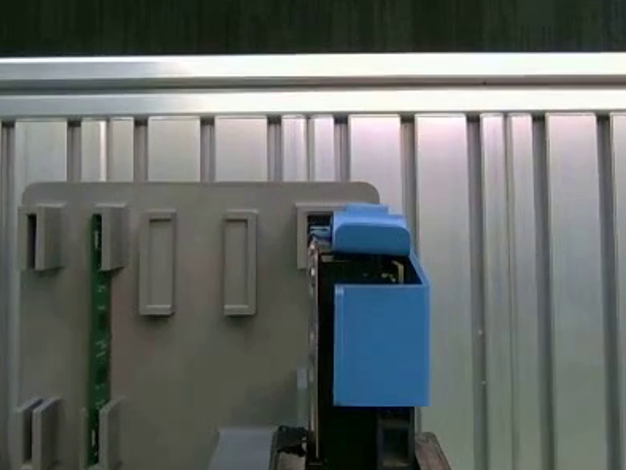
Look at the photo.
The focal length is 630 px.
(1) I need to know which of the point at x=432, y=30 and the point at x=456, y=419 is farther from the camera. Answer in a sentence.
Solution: The point at x=432, y=30 is farther.
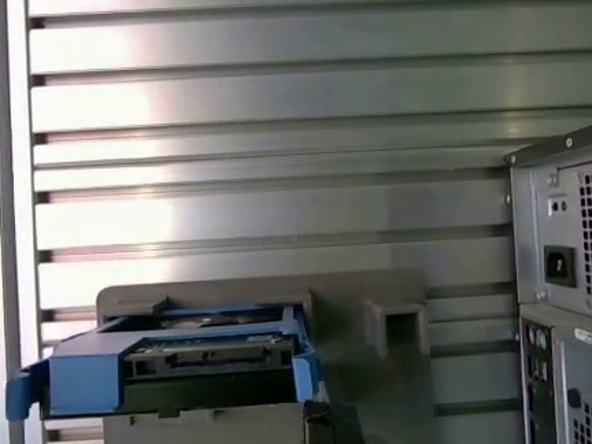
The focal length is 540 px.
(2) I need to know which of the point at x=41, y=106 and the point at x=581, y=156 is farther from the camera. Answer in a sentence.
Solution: The point at x=41, y=106 is farther.
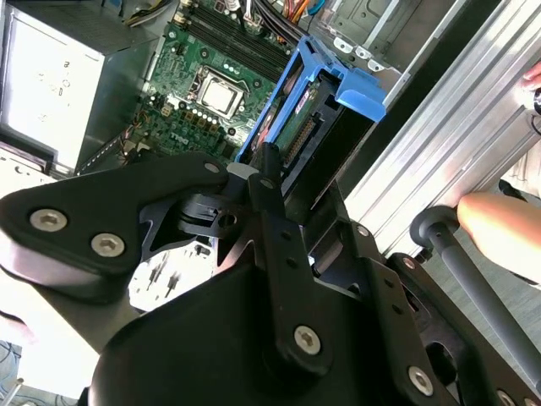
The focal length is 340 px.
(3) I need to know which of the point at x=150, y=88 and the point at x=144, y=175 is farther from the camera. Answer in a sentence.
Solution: The point at x=150, y=88 is farther.
